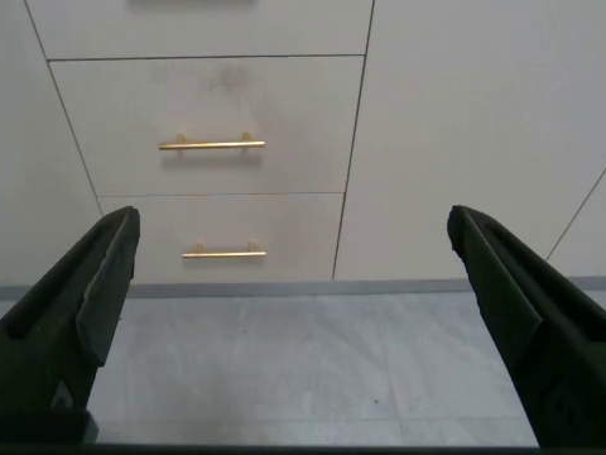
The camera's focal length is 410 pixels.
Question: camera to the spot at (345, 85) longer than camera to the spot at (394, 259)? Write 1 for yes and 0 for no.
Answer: 0

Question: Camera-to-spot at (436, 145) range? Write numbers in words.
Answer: Sixty-six centimetres.

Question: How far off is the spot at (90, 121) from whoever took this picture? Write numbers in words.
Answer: Fifty-six centimetres.

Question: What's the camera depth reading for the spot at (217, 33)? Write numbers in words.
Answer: Forty-nine centimetres.

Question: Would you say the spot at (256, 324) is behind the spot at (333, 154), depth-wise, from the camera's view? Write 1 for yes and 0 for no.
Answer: 1

